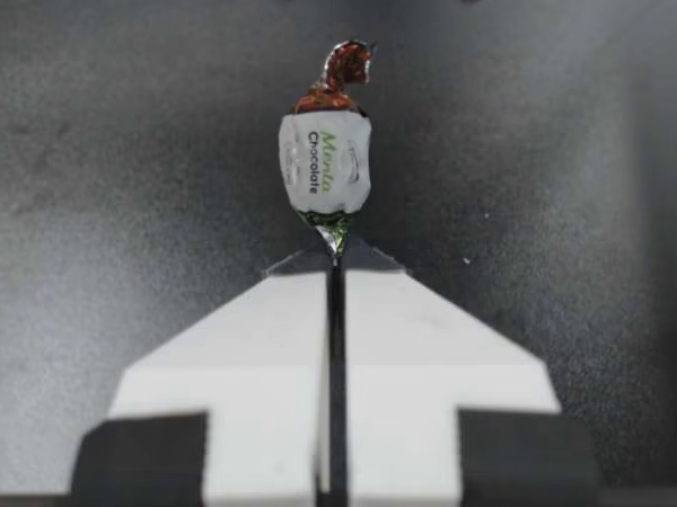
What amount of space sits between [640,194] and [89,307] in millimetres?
285

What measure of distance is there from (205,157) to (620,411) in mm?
243

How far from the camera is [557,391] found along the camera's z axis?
0.33 metres

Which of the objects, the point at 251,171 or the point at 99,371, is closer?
the point at 99,371

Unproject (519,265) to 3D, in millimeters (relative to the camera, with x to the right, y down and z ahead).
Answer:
(90, 6, 357)

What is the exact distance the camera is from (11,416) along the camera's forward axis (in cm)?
33.2

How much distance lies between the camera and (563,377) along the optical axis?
33.3 centimetres

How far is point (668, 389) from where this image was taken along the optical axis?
12.99 inches

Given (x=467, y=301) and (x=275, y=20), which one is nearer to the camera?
(x=467, y=301)

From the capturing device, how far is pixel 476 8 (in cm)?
42.6

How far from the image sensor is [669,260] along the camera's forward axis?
1.169 feet

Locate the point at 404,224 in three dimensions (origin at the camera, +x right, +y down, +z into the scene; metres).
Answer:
(0.034, -0.015, 0.368)

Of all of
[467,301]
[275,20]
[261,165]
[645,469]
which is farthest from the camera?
[275,20]

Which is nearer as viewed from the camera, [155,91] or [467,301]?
[467,301]

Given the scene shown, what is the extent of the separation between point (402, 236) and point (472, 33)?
0.14 metres

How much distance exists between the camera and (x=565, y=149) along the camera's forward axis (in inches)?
15.15

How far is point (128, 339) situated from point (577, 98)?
27.0 cm

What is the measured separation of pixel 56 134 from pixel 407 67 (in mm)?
200

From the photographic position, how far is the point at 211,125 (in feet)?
1.30

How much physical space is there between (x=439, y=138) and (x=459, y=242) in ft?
0.21

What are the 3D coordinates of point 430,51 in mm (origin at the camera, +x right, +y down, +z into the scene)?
(53, -116, 414)

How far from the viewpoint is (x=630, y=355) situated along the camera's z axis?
33.7cm

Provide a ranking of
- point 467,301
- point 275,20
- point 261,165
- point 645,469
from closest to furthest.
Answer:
point 645,469 < point 467,301 < point 261,165 < point 275,20
